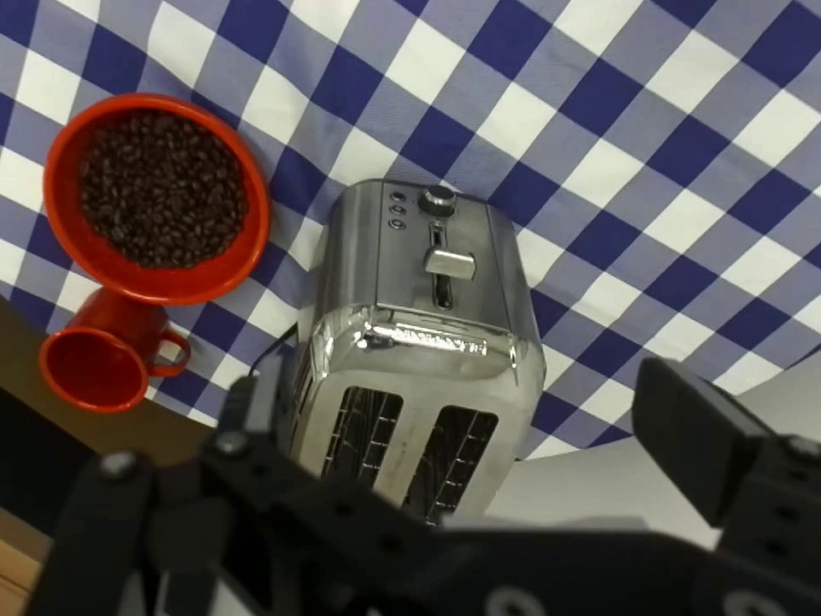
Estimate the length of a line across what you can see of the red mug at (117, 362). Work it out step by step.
Actual size ≈ 9.1 cm
Endpoints: (79, 309), (142, 397)
Size in the image = √((142 - 79)² + (397 - 309)²) = 108 px
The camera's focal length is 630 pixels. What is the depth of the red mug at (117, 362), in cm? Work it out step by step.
Depth = focal length · actual size / size in the image = 630 · 9.1 / 108 = 53.1 cm
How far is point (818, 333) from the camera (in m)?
0.54
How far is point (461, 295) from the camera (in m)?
0.39
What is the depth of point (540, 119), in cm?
46.0
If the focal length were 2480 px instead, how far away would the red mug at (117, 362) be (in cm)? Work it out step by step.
Depth = focal length · actual size / size in the image = 2480 · 9.1 / 108 = 209.0 cm
